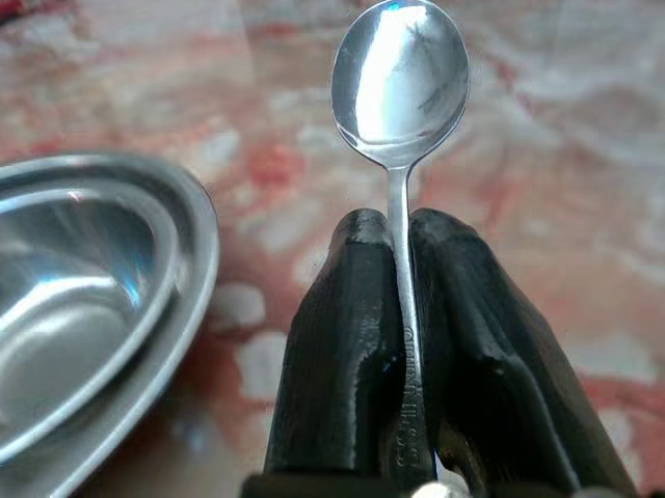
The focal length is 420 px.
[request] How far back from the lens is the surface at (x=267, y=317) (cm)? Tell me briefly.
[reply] The estimated depth of the surface at (x=267, y=317) from the camera is 17 centimetres.
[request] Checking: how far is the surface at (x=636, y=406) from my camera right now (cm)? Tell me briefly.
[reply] The surface at (x=636, y=406) appears at a camera distance of 13 centimetres.
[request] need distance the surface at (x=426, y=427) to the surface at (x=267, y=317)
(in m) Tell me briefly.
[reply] The surface at (x=426, y=427) and the surface at (x=267, y=317) are 0.11 metres apart.
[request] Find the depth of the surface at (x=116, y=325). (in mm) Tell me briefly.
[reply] From where the picture was taken, the surface at (x=116, y=325) is about 161 millimetres away.
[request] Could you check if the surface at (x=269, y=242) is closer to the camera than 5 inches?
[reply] No
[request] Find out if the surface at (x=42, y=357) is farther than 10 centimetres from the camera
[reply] Yes
